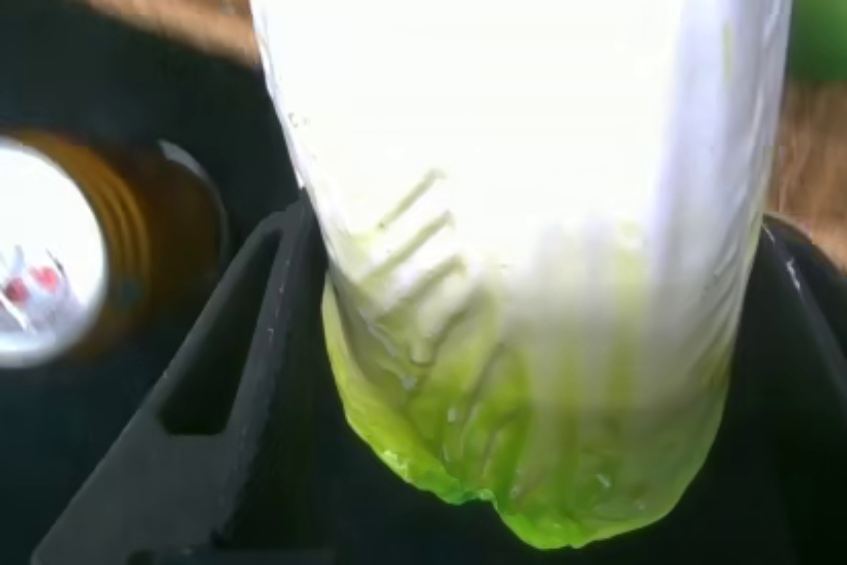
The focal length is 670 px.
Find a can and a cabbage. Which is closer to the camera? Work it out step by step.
Can: pixel (56, 235), depth ~ 17.7 cm
Cabbage: pixel (521, 29), depth ~ 8.0 cm
Comparison: 8.0 < 17.7
Closer to the camera: cabbage
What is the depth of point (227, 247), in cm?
26.6
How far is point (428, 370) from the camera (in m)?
0.102
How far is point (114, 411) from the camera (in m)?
0.275
